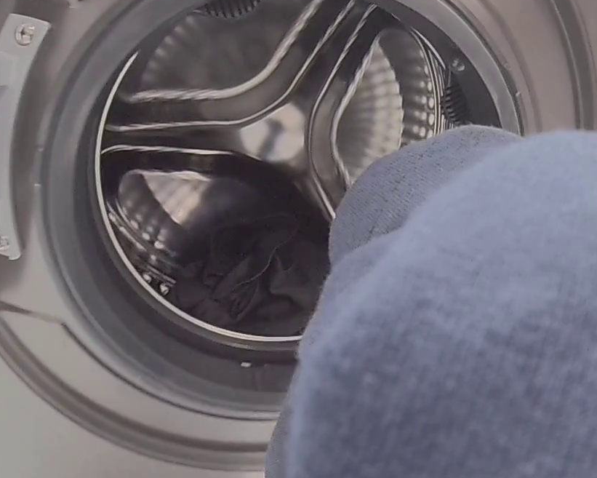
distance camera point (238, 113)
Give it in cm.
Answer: 46.4 centimetres.
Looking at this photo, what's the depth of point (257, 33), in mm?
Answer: 430 millimetres.
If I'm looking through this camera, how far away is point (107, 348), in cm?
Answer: 24.9 centimetres.
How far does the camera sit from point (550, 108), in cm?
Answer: 21.8 centimetres.
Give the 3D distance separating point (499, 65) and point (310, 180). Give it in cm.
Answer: 33.1 centimetres.
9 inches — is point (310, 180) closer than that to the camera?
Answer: No.
